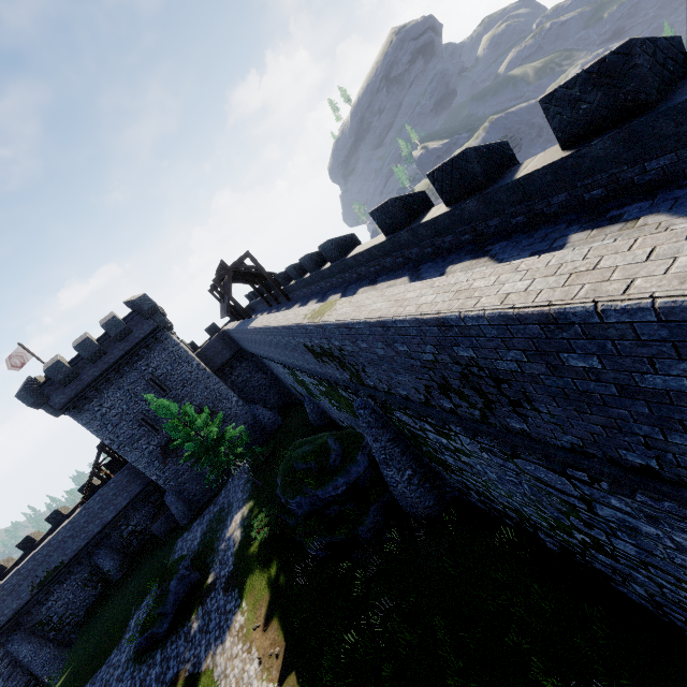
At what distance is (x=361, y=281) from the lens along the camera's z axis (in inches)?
546

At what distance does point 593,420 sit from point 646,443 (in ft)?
1.55

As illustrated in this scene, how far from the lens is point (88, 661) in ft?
93.9

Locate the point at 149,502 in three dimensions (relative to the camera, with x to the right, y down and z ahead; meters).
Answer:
(-18.77, 15.44, 33.28)

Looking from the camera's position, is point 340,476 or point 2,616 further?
point 2,616

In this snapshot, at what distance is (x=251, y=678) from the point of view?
14.3 metres

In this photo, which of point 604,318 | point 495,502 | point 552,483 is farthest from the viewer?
point 495,502

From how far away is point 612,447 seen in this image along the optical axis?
386cm

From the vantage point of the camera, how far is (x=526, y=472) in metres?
7.52

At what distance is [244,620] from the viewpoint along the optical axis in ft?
56.0

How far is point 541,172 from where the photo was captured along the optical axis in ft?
20.5

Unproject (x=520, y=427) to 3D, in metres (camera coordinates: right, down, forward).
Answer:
(2.61, 1.25, 5.08)

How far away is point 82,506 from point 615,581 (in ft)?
129

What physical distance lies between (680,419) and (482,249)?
5.84 m

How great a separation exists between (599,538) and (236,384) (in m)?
32.7

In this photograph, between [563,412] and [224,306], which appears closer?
[563,412]

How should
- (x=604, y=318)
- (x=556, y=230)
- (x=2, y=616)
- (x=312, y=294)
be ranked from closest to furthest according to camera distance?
(x=604, y=318) < (x=556, y=230) < (x=312, y=294) < (x=2, y=616)

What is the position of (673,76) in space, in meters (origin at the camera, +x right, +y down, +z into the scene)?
(4.76, -3.85, 4.96)

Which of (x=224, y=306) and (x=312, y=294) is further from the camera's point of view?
(x=224, y=306)

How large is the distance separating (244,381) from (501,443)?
3207 cm

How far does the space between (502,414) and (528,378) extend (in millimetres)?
1336

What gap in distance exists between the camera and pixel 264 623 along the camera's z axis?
16281mm

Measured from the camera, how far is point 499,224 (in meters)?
7.69
